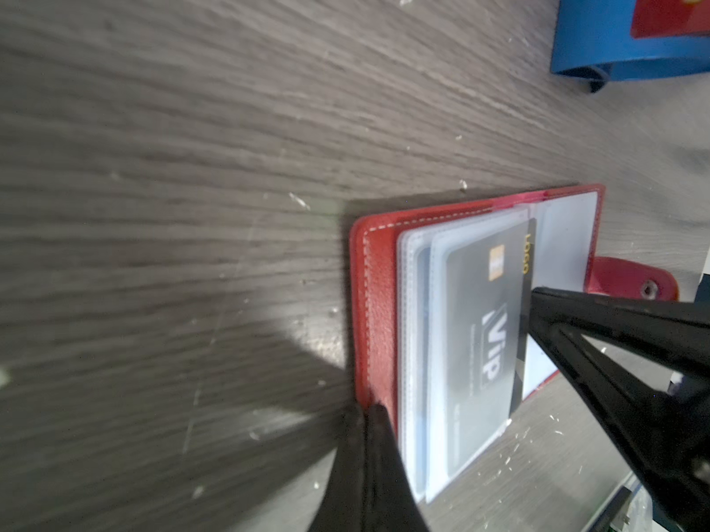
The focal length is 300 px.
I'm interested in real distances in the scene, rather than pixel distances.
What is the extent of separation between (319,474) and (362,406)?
2.5 centimetres

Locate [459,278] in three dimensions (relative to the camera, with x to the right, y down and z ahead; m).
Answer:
(0.034, 0.004, 0.096)

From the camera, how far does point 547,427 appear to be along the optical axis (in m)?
0.197

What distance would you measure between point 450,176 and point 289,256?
0.190ft

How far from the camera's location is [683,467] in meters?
0.095

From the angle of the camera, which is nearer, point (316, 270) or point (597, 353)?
point (316, 270)

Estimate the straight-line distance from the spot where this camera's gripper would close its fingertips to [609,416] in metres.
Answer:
0.096

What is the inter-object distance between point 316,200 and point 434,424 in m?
0.081

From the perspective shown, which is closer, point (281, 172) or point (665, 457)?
point (281, 172)

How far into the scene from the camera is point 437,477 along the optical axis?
112mm

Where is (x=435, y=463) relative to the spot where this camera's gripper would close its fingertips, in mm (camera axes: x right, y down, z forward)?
(28, 18, 13)

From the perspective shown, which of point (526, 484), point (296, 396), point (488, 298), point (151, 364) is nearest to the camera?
point (151, 364)

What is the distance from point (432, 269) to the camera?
89 millimetres

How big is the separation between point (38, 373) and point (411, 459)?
0.098 meters

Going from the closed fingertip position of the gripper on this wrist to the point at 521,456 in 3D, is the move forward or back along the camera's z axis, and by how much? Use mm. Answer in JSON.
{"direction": "forward", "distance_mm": 85}

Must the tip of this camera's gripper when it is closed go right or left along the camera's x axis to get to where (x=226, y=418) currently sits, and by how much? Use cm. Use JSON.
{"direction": "left", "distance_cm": 3.2}

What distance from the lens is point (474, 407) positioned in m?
0.115

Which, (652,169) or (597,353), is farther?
(652,169)

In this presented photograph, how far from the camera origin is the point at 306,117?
0.067m

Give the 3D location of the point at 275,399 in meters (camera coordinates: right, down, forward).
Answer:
(-0.021, 0.033, 0.080)

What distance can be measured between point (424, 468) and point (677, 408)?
88 millimetres

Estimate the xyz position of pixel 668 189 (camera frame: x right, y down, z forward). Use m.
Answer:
(0.262, -0.060, 0.242)

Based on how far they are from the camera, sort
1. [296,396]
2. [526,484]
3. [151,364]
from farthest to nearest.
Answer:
1. [526,484]
2. [296,396]
3. [151,364]

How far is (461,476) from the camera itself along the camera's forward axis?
14.5 cm

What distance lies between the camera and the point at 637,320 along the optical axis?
10.4 cm

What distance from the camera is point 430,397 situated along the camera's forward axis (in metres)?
0.100

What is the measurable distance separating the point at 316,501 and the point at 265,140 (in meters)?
0.101
